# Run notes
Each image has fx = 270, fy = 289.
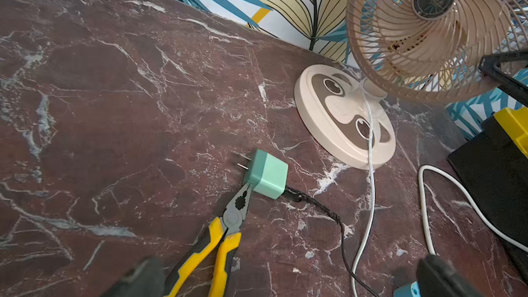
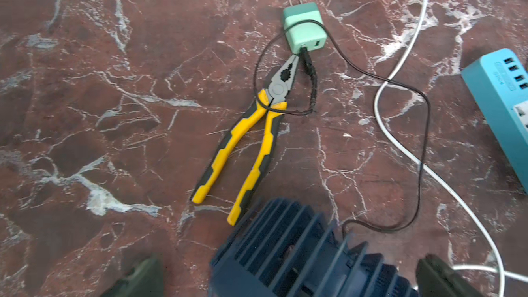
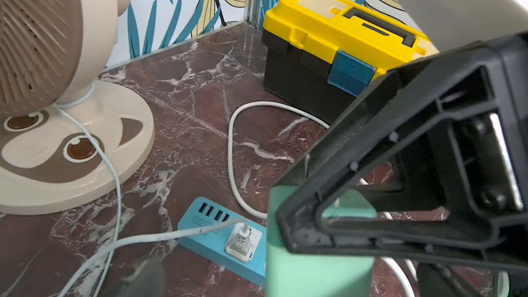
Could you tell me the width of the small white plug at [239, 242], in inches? 1.3
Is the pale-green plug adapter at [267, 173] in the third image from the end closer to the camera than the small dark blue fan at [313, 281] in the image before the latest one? No.
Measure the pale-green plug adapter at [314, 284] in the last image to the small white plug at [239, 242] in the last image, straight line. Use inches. 9.5
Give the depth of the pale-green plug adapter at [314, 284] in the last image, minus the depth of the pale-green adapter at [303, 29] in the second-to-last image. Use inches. -7.9
